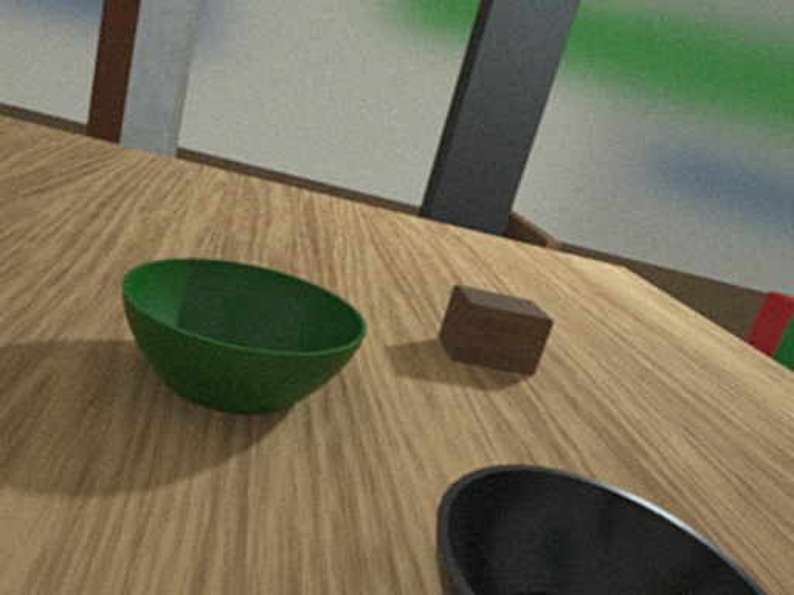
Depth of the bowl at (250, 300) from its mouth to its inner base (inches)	1.3 inches
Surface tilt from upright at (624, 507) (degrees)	15 deg
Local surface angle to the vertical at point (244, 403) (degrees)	38 deg
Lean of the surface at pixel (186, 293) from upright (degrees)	26 deg
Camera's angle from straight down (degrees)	73 deg
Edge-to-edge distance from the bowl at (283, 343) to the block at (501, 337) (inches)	3.4 inches
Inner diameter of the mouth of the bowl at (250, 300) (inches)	3.8 inches
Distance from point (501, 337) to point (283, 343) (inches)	5.1 inches
